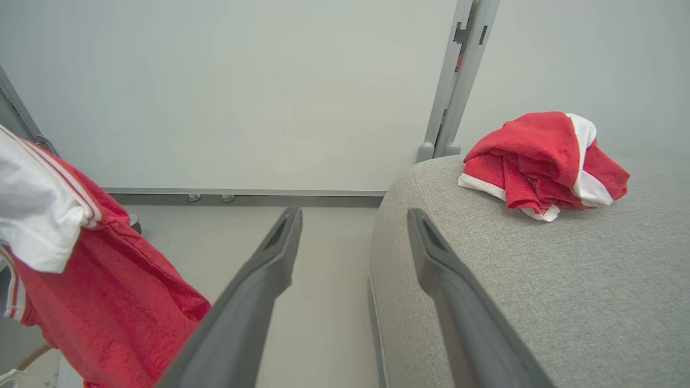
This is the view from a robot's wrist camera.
Q1. Work out whether point (192, 118) or point (446, 199) is the more distant one.
A1. Point (192, 118).

Q2. Point (201, 185) is less than 47 centimeters from camera, true?
A2. No.

Q3. nearer the camera? point (270, 200) or point (379, 69)
A3. Point (379, 69).

Q4. Which is farther from the spot the photo was taken from, point (490, 167) or point (67, 124)?
A4. Point (67, 124).

Q5. Point (379, 69) is how far from point (201, 185)? Round it.
A5. About 55 centimeters.

